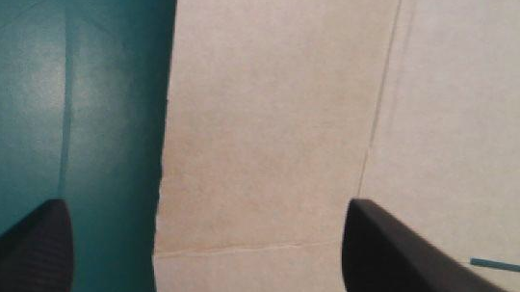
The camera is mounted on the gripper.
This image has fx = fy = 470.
Prompt: Robot self-check: advance 0.3m in gripper direction; still short of the teal-green cover near (39,3)?
Response: Nope

Prompt: Looking at the gripper, is the teal-green cover near (39,3) off to its left or its right? Tell me briefly.
Response: The teal-green cover near (39,3) lies to the gripper's left.

